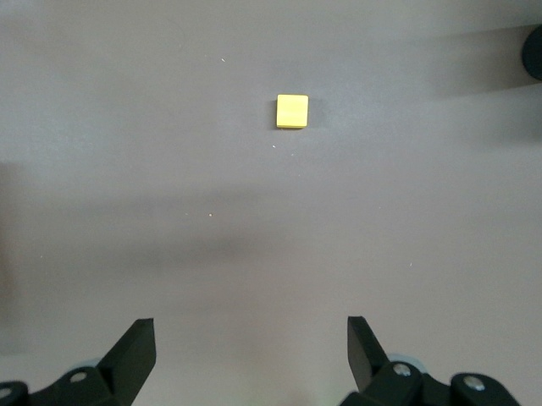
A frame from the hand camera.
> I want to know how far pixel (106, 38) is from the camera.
That's 56.5 centimetres.
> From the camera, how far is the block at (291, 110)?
Estimated at 53.3 centimetres.
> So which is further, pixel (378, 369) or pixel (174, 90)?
That's pixel (174, 90).
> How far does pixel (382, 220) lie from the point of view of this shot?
61.2 centimetres.
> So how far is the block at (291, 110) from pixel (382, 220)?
~26.4 centimetres
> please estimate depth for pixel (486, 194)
It's 59.9 centimetres away.
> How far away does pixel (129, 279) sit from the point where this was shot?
64.1 centimetres from the camera.
